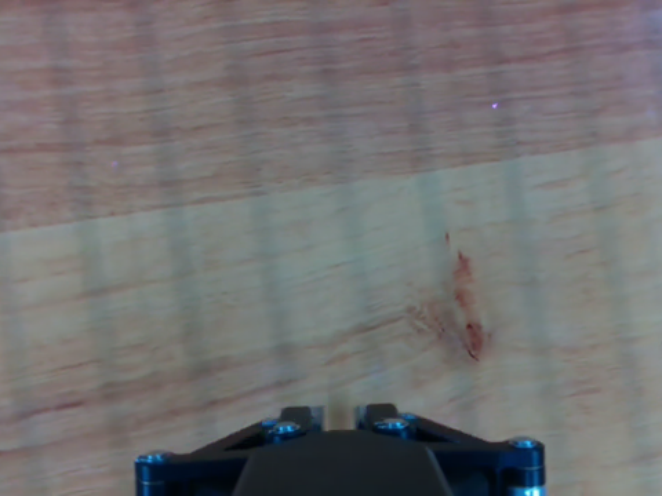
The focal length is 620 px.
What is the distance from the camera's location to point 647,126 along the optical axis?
30.0 centimetres

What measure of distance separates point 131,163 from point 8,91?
0.213 feet

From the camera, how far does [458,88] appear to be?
298mm

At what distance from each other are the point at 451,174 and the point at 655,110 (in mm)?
104

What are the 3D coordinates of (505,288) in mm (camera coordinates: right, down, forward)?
(83, 19, 296)

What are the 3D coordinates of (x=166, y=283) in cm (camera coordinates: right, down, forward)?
(-7.7, 1.6, 29.2)

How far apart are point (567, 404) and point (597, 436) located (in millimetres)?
21

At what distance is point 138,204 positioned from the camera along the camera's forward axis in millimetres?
293

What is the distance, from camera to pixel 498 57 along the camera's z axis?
29.9 cm

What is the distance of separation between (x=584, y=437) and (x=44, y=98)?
0.299 metres

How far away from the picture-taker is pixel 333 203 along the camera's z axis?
295 mm

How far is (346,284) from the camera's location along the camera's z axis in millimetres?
294

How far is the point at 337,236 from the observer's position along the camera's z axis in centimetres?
29.4

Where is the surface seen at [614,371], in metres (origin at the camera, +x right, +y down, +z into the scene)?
(0.136, 0.059, 0.295)

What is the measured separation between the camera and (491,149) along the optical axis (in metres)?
0.298

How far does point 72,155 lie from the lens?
0.963 feet

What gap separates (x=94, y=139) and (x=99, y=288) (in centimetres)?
6.9

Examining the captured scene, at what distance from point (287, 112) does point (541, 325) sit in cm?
15.8
